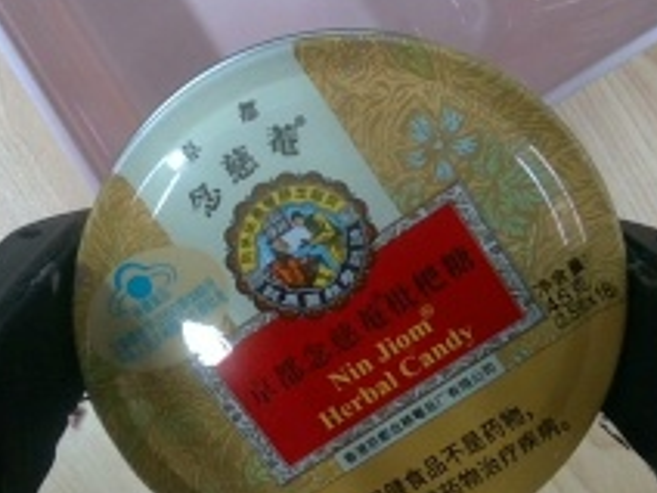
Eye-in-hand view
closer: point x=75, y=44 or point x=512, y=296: Point x=512, y=296
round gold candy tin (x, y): x=351, y=299
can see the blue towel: 0
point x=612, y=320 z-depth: 8.5 cm
